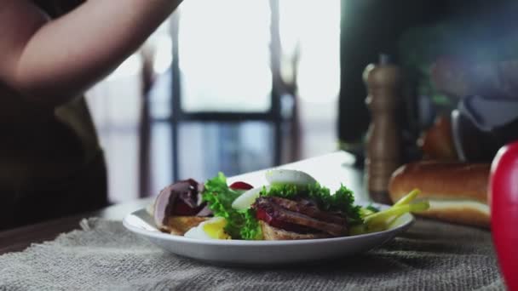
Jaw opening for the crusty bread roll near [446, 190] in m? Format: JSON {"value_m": 0.071}
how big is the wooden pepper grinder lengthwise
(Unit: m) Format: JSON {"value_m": 0.227}
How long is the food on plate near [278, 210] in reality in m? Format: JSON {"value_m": 0.247}
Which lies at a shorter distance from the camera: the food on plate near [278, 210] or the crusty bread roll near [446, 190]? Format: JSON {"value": "food on plate"}
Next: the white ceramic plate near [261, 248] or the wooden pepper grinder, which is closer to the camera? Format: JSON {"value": "white ceramic plate"}
